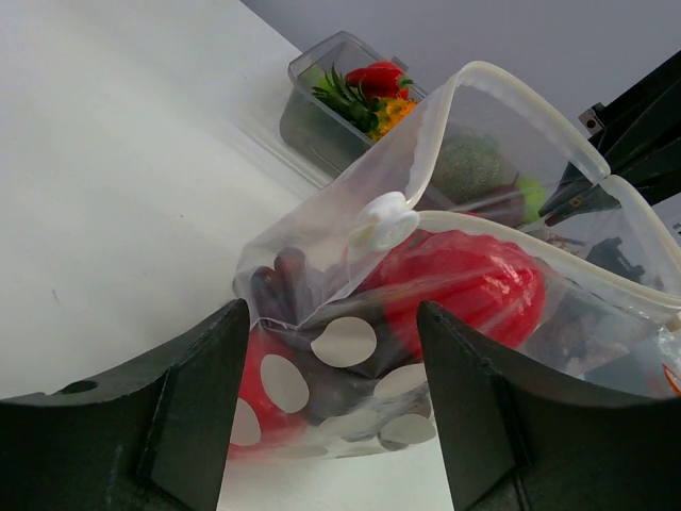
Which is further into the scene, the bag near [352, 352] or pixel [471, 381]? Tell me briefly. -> As for the bag near [352, 352] and pixel [471, 381], the farther away is the bag near [352, 352].
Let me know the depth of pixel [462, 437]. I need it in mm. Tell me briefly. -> The distance between the lens and pixel [462, 437] is 103 millimetres.
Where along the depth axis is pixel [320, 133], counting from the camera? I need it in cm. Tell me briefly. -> The camera sees pixel [320, 133] at a depth of 49.2 centimetres.
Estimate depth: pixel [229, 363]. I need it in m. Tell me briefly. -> The distance from the camera to pixel [229, 363] is 0.121 metres.
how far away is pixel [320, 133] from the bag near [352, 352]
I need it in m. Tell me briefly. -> Between the bag near [352, 352] and pixel [320, 133], the distance is 0.372 metres.
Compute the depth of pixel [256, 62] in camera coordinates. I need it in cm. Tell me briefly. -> The range from the camera to pixel [256, 62] is 62.6 centimetres.
